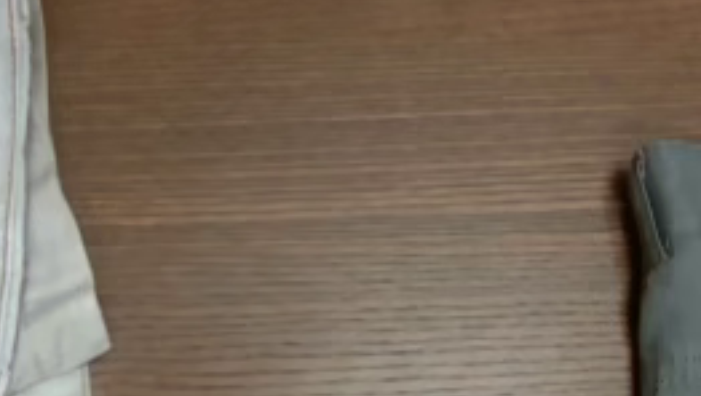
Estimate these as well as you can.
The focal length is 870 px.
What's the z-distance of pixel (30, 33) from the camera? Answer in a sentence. Pixel (30, 33) sits about 341 mm away.
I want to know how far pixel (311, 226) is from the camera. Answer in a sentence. I'd say 348 mm.
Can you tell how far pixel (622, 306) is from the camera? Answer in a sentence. The depth is 347 mm.
